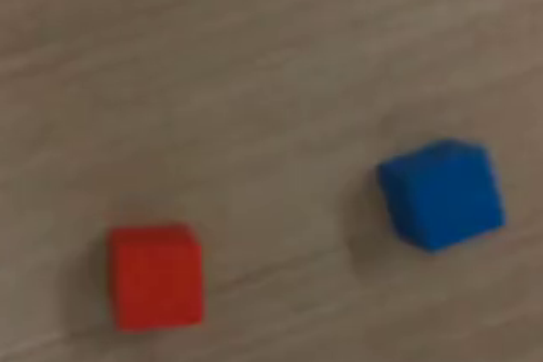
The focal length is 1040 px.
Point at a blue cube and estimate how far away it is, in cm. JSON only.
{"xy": [441, 193], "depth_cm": 31.3}
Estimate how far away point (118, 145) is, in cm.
32.1
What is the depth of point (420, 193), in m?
0.312
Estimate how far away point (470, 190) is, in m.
0.313
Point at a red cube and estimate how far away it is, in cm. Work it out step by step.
Pixel: (156, 277)
Edge pixels: (108, 280), (203, 273)
Size in the image = sqrt((203 - 108)^2 + (280 - 273)^2) = 95 px
Actual size ≈ 2.8 cm
Depth = focal length * actual size / size in the image = 1040 * 2.8 / 95 = 30.7 cm
